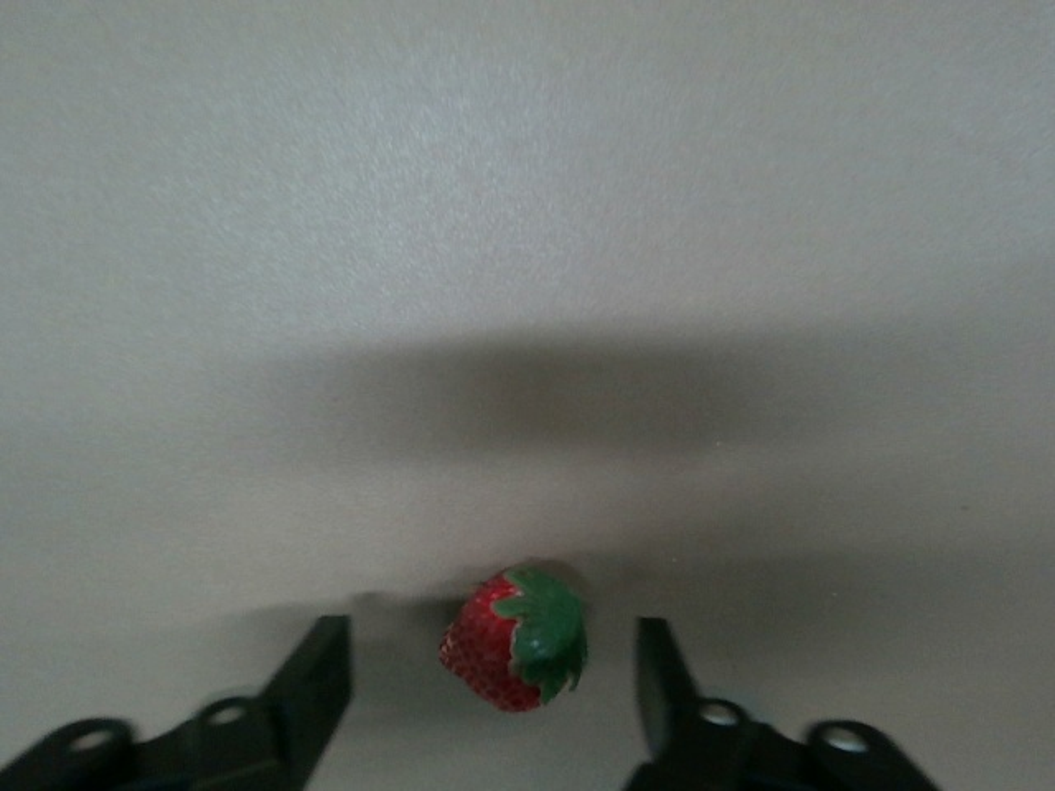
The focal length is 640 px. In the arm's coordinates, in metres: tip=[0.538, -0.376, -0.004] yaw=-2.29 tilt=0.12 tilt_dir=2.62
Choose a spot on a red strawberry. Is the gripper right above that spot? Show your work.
Red strawberry: pixel (515, 643)
Where the gripper would land: (492, 644)
Error right in the picture ~ 0.006 m
Error up in the picture ~ 0.010 m
Picture right, in the arm's axes = (cos(yaw), sin(yaw)) = (cos(-2.29), sin(-2.29)) = (-0.659, -0.752)
Picture up, in the arm's axes = (-sin(yaw), cos(yaw)) = (0.752, -0.659)
Move = error right * picture right + error up * picture up = 0.006 * (-0.659, -0.752) + 0.010 * (0.752, -0.659) = (0.004, -0.011) m
Goal = tip + move = (0.538, -0.376) + (0.004, -0.011) = (0.542, -0.387) m
Length of the move = sqrt(0.004**2 + (-0.011)**2) = 0.012 m
Lined up (within 0.02 m)? 0.012 < 0.02, so yes
